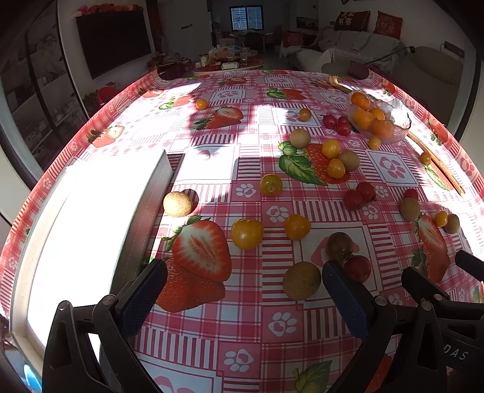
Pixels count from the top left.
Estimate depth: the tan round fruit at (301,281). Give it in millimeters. 108 millimeters
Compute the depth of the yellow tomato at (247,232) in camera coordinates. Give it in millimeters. 131 millimeters
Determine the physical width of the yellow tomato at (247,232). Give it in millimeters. 23 millimeters
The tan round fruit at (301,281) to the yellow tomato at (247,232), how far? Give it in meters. 0.051 meters
